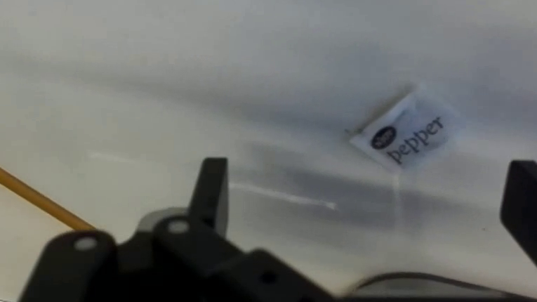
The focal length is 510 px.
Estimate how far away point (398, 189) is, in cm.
21.4
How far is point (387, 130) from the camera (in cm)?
19.5
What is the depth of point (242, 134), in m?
0.208
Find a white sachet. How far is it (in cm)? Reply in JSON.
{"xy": [411, 130], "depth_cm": 19.3}
